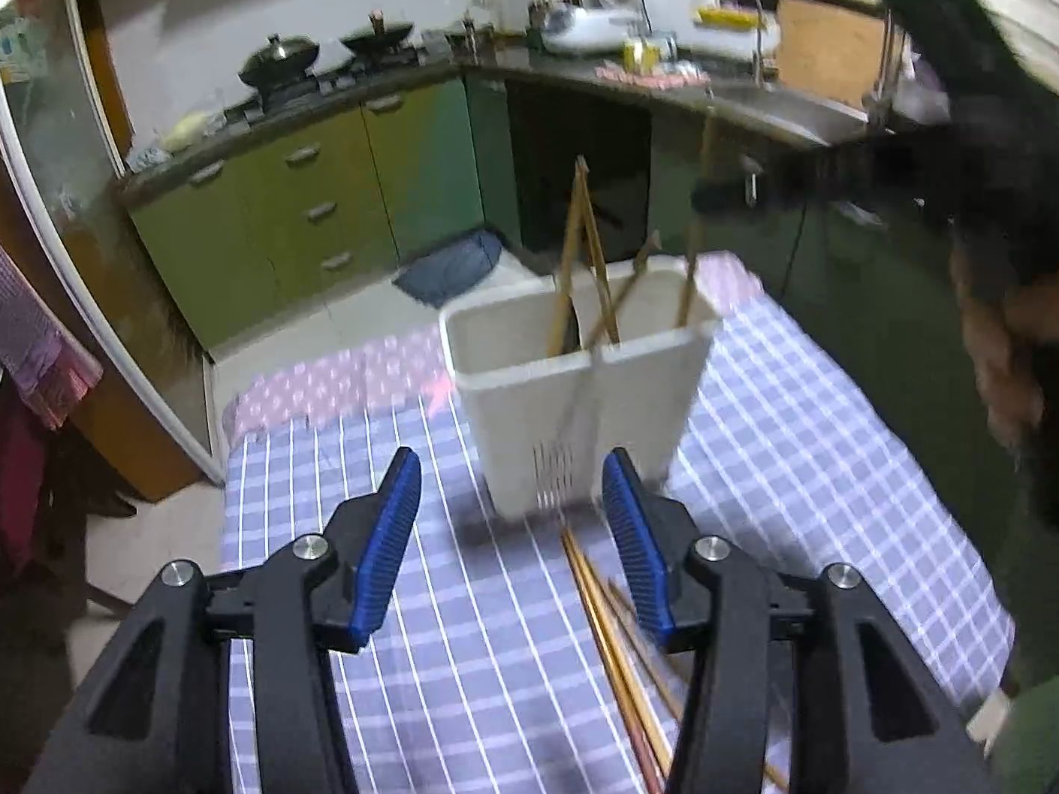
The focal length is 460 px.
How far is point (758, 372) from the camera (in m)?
0.397
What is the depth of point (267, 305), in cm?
161.2
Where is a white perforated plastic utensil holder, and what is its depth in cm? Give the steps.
Location: (546, 421)
Edges: (466, 414), (709, 346)
Size in the image = √((709 - 466)² + (414 - 346)²) = 252 px
True size ≈ 13.2 cm
Depth = focal length · true size / size in the image = 460 · 13.2 / 252 = 24.1 cm
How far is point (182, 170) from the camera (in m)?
1.131
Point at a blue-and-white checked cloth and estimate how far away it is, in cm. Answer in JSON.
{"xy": [479, 705], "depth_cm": 22.5}
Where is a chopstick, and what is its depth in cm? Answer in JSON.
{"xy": [634, 726], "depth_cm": 20.1}
